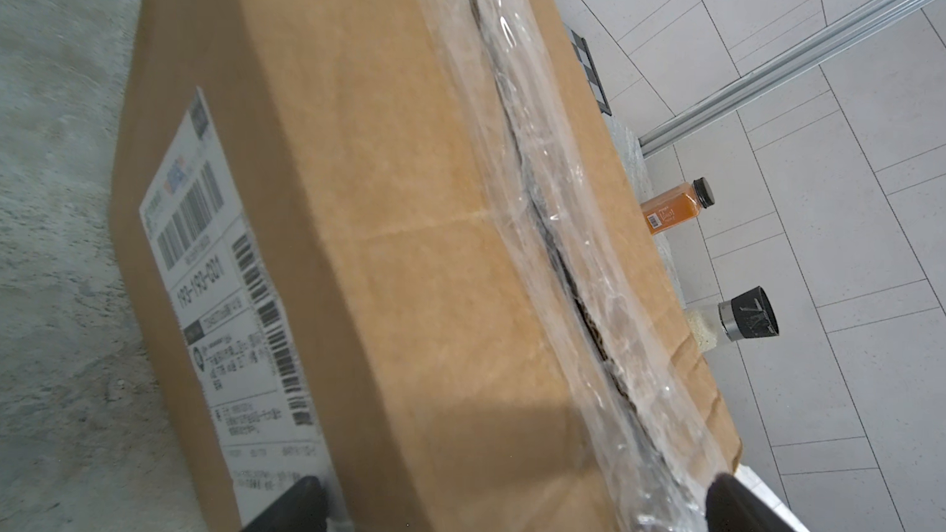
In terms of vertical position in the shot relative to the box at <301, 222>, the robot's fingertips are further down.
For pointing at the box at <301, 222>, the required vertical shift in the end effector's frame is up.
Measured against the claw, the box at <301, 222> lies left.
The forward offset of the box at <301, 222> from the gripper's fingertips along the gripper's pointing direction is 0.3 in.
